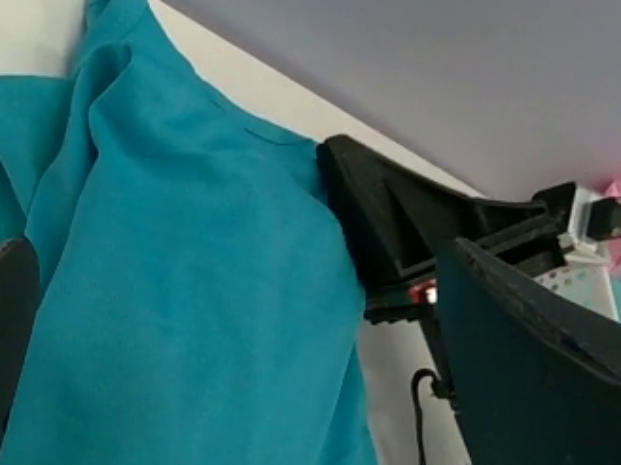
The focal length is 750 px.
Operator: Where along the depth axis is the shirt at x=194, y=367, counting from the camera in cm? Answer in JSON.
Robot: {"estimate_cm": 24.9}
Operator: Compared with the spot at x=171, y=120, is the spot at x=595, y=99 closer to the camera? Answer in JSON.
Robot: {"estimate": false}
Operator: If I'm looking through this camera, how far away is the spot at x=343, y=17 in cm? Answer in JSON.
Robot: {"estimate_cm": 41.0}
Operator: Quick one: depth of the spot at x=97, y=348 in cm? Answer in JSON.
Robot: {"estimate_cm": 22.3}
Operator: how far behind the spot at x=133, y=127, depth-wise, is the spot at x=620, y=161 in cm? Answer in JSON.
Robot: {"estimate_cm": 39.2}
